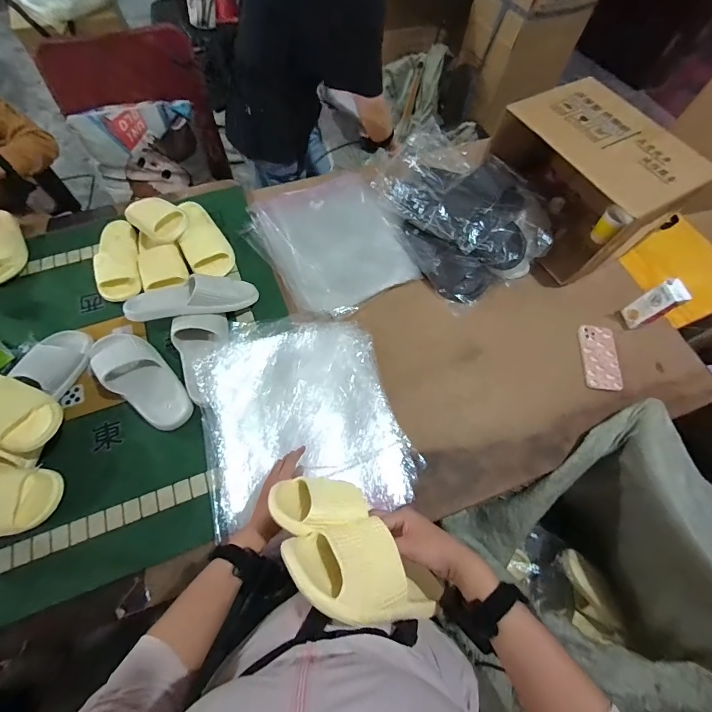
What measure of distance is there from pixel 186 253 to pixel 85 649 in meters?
0.75

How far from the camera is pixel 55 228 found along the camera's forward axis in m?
0.93

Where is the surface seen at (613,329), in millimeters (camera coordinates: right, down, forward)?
(610, -62, 826)

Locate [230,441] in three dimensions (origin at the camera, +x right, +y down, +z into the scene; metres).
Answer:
(-0.238, 0.163, 0.662)

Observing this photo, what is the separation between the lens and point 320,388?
0.72 meters

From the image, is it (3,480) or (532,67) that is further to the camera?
(532,67)

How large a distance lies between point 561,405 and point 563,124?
2.091 ft

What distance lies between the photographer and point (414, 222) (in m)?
0.87

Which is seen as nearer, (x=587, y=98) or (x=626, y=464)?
(x=626, y=464)

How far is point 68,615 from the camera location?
0.57m

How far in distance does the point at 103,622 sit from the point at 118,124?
4.203 ft

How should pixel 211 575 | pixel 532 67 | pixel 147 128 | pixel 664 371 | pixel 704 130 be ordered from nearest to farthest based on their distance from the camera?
pixel 211 575, pixel 664 371, pixel 147 128, pixel 704 130, pixel 532 67

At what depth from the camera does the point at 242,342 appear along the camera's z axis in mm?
750

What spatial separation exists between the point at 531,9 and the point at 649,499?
1818 mm

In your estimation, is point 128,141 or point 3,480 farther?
point 128,141

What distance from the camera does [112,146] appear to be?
1.09 metres

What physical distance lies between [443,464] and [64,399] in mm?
774

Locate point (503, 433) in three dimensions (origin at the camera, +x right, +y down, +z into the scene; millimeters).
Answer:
(306, 159, 721)

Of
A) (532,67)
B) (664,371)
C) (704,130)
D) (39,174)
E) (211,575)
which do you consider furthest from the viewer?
(532,67)

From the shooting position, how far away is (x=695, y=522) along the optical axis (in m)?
0.61

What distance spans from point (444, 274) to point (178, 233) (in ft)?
2.08

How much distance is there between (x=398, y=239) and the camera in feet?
2.95

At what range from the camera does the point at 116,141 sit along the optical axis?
1085 mm
